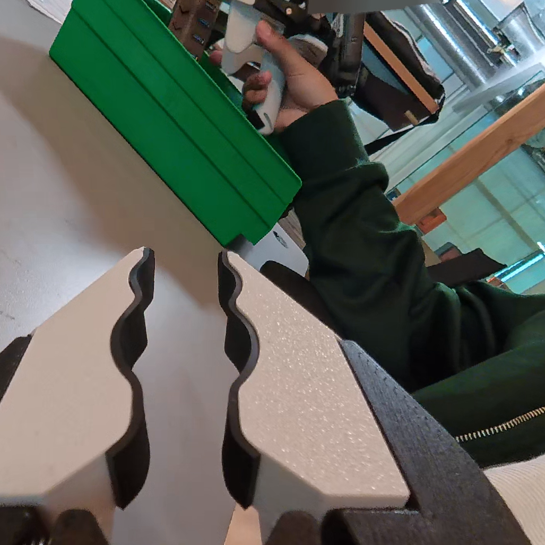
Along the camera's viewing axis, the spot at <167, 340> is 251 millimetres out.
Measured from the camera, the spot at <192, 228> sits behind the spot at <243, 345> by 310 millimetres.
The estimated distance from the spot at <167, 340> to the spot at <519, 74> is 5036 millimetres.
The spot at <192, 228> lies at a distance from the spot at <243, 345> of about 325 millimetres.
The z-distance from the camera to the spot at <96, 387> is 75 millimetres.
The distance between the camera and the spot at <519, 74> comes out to 4437 millimetres.
